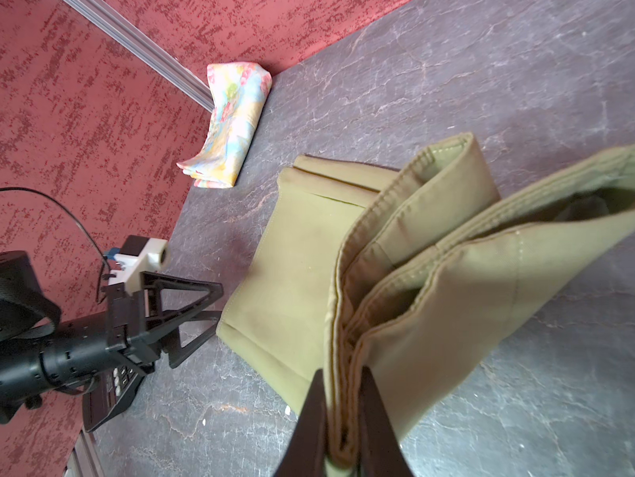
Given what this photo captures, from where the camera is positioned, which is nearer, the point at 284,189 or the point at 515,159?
the point at 515,159

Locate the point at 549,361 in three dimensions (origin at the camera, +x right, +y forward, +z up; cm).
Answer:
(14.3, 15.5, -7.1)

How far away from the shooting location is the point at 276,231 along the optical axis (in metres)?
0.367

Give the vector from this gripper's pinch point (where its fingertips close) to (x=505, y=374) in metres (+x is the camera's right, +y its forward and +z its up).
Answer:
(0.115, 0.071, -0.034)

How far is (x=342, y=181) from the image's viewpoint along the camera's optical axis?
31.3 centimetres

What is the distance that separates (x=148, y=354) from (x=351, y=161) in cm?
29.0

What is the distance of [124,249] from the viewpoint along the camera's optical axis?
33.6 centimetres

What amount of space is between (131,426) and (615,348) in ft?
1.978

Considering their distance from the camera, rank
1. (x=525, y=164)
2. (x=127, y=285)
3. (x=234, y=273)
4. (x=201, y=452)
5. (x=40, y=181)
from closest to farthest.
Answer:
1. (x=525, y=164)
2. (x=127, y=285)
3. (x=201, y=452)
4. (x=234, y=273)
5. (x=40, y=181)

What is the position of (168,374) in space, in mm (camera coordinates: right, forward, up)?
(-229, 437, -196)

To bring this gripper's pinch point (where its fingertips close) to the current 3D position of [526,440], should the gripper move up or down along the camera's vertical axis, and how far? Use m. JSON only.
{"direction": "down", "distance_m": 0.063}

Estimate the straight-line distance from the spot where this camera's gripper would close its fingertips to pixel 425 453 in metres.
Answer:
0.142

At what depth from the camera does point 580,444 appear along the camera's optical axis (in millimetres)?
137

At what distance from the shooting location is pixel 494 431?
0.533 ft

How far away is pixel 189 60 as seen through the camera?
0.637m

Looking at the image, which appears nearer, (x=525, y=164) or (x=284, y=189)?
(x=525, y=164)

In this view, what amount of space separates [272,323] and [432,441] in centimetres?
18.5

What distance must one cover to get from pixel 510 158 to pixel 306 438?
238 mm

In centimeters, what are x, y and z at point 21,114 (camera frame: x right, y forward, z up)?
(-51.9, 50.8, 20.4)

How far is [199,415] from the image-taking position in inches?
13.98

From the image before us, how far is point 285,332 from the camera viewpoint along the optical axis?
0.948ft

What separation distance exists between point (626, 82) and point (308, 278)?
11.71 inches

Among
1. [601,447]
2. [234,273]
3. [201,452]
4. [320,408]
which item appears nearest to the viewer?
[320,408]

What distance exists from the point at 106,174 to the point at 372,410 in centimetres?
71.2

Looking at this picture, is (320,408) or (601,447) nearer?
(320,408)

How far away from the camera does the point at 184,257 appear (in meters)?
0.541

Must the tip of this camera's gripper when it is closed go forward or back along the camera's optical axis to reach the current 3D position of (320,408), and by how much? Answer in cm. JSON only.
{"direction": "back", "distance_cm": 2.0}
